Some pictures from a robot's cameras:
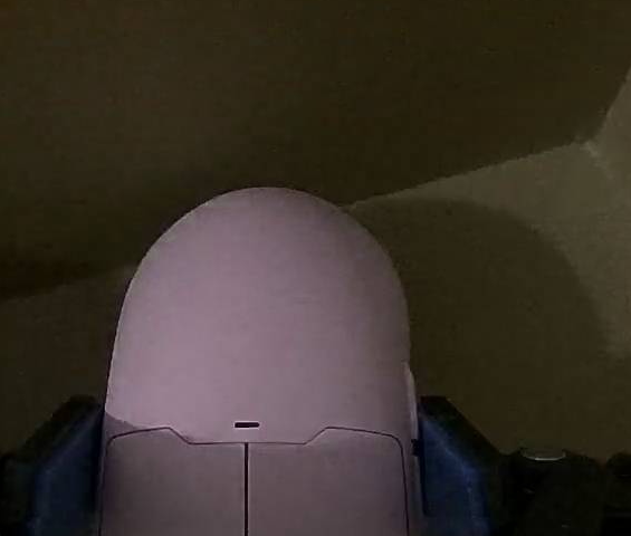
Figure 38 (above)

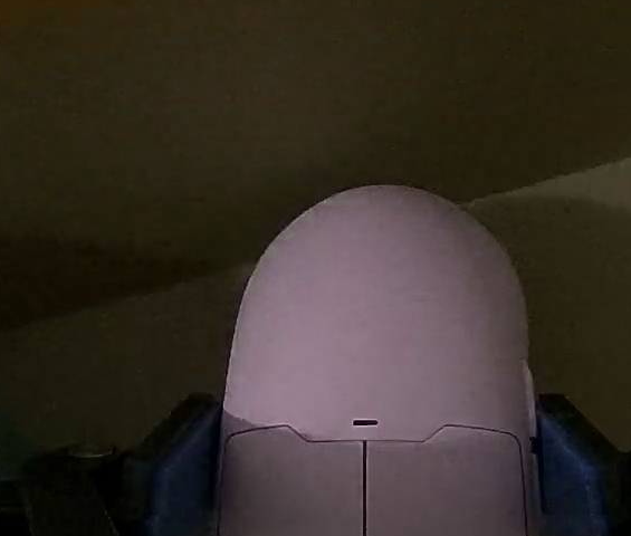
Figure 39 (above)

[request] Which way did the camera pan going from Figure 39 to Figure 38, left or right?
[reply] Right.
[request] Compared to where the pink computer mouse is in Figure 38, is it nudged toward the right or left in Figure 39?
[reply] Right.
